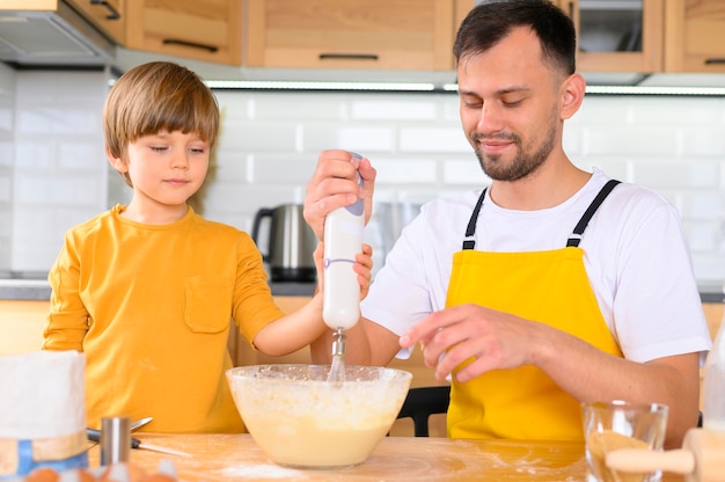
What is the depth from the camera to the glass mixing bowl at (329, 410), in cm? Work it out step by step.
Opposite edges: (226, 379), (412, 379)
Real span across the view ≈ 20.3 cm
Span in the image = 412 - 226 = 186 px
Focal length ≈ 900 px
Depth = focal length × real span / span in the image = 900 × 20.3 / 186 = 98.2 cm
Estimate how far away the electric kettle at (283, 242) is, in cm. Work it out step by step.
Opposite edges: (283, 204), (283, 282)
Real span across the view ≈ 25.8 cm
Span in the image = 282 - 204 = 78 px
Depth = focal length × real span / span in the image = 900 × 25.8 / 78 = 297.7 cm
